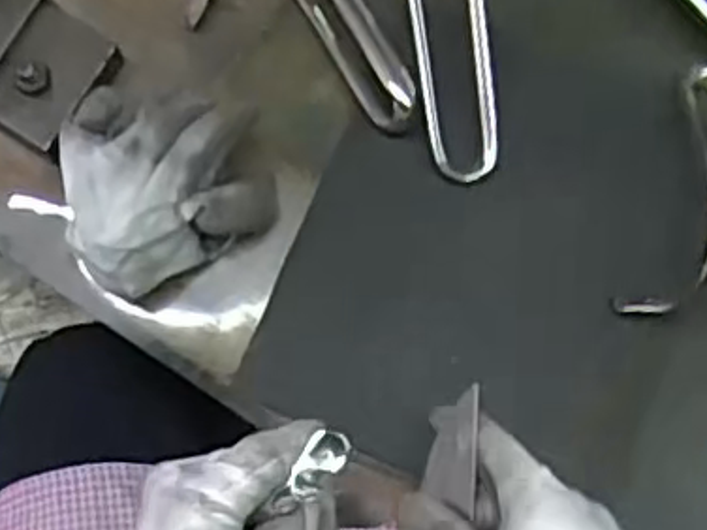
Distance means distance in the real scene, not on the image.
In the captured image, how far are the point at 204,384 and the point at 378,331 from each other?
88 mm

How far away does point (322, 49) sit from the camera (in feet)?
1.79

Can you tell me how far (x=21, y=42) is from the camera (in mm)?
521

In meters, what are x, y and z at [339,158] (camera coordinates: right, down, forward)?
(-0.008, -0.049, 0.526)

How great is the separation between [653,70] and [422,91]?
11.3 centimetres

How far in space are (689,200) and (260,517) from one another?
256mm

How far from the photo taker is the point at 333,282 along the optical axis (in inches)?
20.46

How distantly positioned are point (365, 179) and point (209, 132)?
0.08 meters

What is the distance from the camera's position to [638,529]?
495 mm

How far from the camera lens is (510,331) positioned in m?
0.51

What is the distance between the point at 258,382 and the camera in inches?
20.12

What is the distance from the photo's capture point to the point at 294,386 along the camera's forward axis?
512 millimetres

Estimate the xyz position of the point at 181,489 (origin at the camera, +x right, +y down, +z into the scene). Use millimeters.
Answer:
(-60, 78, 366)

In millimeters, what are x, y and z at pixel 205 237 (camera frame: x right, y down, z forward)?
(-69, -12, 502)

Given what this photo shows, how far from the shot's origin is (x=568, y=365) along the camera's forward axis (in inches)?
19.95

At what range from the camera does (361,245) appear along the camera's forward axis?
520mm
